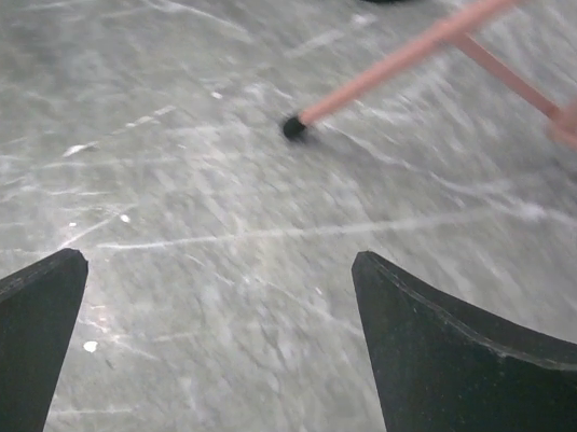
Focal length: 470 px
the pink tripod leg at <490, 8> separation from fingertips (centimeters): 22
